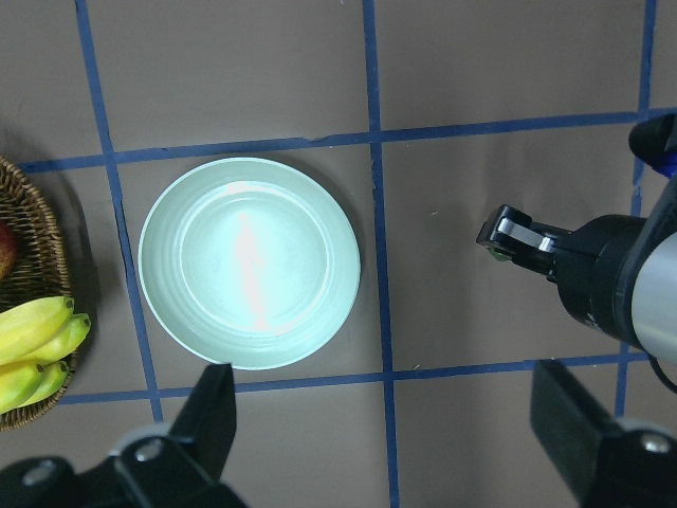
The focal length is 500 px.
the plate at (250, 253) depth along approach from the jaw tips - 0.299 metres
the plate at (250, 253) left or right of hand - left
